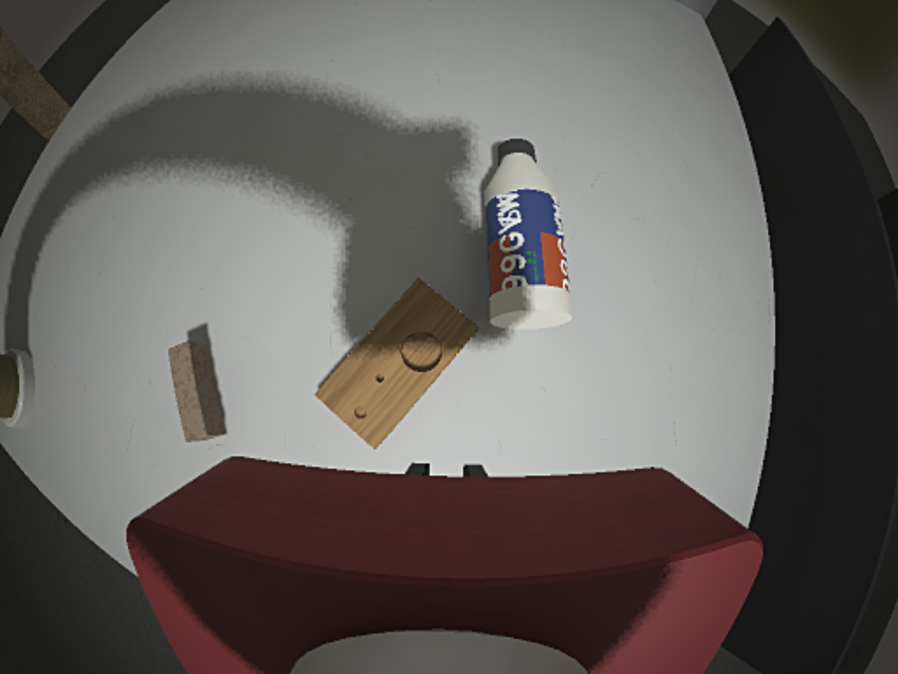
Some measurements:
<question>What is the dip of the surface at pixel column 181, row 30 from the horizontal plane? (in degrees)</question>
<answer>0</answer>
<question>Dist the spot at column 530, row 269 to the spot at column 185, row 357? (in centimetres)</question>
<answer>23.9</answer>
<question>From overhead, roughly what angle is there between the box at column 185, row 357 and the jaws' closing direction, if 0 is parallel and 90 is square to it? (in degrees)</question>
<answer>69</answer>
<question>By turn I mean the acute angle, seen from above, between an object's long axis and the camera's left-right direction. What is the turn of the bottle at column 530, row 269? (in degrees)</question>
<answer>90</answer>
